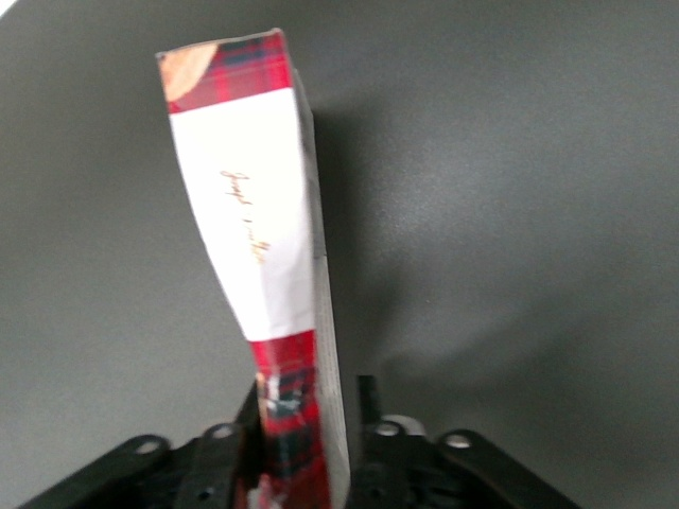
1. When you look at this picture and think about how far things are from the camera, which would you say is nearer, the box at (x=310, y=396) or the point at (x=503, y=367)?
It's the box at (x=310, y=396).
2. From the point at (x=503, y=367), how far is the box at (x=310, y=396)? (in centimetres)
Roughly 11.2 cm in a straight line.
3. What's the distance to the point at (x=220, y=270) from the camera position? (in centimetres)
About 11.9 cm from the camera.
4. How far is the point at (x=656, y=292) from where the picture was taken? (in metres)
Estimated at 0.177 m.
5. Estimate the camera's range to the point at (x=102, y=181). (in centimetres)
Around 23.7 cm.
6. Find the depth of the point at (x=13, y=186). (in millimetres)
The camera is 251 mm from the point at (x=13, y=186).
